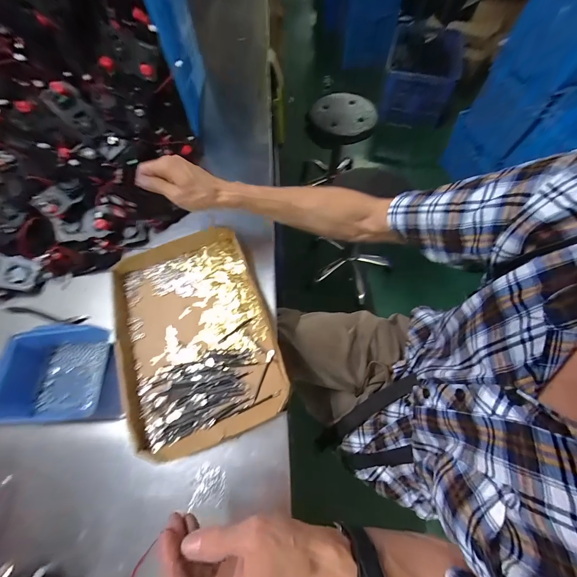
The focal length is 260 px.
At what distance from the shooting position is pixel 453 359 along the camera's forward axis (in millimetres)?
317

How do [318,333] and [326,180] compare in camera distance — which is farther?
[326,180]

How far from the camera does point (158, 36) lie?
1.486 ft

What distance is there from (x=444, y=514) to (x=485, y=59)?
2249 mm

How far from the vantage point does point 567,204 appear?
0.207 metres

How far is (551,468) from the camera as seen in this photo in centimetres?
17.7

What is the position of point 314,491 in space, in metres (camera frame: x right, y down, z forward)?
(0.053, 0.406, 0.510)

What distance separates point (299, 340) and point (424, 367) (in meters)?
0.206

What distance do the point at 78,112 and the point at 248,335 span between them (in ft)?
1.703

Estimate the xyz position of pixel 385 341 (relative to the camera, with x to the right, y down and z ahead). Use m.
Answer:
(0.184, 0.101, 0.487)

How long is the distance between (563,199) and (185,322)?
1.565 feet

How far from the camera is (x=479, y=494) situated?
21.5 centimetres

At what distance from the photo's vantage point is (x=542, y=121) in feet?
3.161

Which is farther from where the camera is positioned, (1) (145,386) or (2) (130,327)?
(2) (130,327)

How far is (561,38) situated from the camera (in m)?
0.803

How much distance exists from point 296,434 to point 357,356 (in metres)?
0.218

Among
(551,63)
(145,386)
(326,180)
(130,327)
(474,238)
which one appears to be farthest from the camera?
(326,180)

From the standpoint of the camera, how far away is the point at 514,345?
0.697 ft

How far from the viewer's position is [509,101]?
96.7cm

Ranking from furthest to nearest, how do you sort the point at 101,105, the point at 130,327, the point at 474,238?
the point at 101,105, the point at 130,327, the point at 474,238

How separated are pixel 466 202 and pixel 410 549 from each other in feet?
1.281

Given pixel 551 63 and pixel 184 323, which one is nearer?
pixel 184 323

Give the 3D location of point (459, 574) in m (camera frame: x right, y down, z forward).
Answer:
(0.169, 0.282, 0.252)
